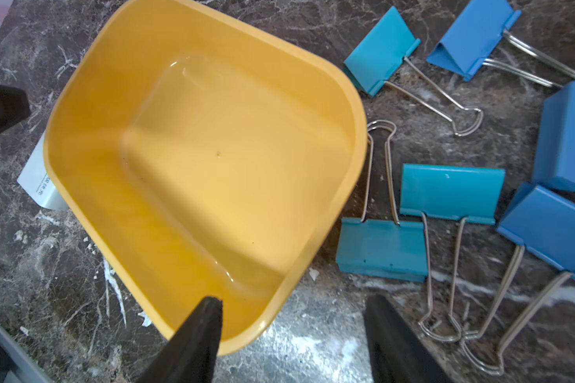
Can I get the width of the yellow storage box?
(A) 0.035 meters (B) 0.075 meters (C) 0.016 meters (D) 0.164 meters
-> (D) 0.164 meters
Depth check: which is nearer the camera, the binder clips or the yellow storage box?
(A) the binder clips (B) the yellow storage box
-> (A) the binder clips
